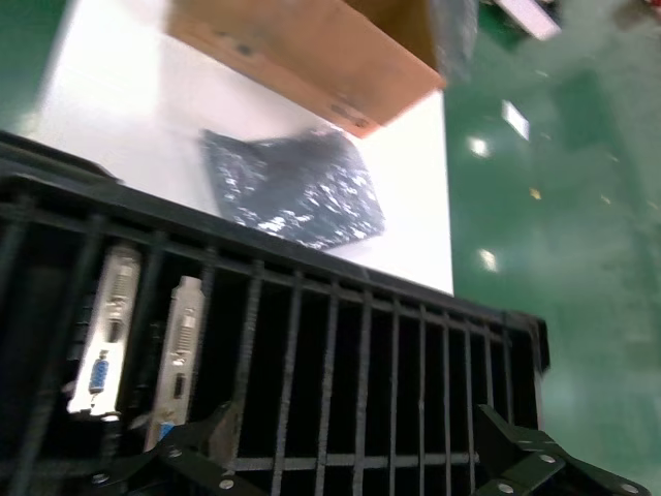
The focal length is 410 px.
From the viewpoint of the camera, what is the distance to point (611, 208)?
136.90 inches

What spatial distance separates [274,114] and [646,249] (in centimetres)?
447.5

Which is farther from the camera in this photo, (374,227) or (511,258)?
(511,258)

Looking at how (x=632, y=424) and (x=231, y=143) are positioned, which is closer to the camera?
(x=231, y=143)

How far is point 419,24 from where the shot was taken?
1.942ft

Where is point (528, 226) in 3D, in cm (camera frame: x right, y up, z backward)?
(121.6, 14.9, -250.5)

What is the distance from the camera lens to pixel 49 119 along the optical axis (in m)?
0.386

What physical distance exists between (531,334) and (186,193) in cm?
45.0

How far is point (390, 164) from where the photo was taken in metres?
0.662

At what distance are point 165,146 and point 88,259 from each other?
23.4 centimetres

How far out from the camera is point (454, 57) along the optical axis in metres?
0.335

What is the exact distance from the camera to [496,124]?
254.6cm

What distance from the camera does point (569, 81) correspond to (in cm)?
354.4

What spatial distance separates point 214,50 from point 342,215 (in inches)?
10.25

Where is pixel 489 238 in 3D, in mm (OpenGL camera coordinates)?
(853, 69, -2204)

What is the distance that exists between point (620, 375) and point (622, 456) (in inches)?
21.32

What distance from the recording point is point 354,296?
0.391 metres

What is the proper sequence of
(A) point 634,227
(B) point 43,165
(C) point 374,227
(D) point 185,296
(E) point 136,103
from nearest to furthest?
1. (B) point 43,165
2. (D) point 185,296
3. (E) point 136,103
4. (C) point 374,227
5. (A) point 634,227

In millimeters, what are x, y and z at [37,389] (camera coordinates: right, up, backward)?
(-170, -80, -231)

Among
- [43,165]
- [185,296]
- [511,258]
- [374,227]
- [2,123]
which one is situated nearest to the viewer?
[43,165]

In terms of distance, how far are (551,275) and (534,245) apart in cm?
23.4

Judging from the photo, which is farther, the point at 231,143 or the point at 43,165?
the point at 231,143

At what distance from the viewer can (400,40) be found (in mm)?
622
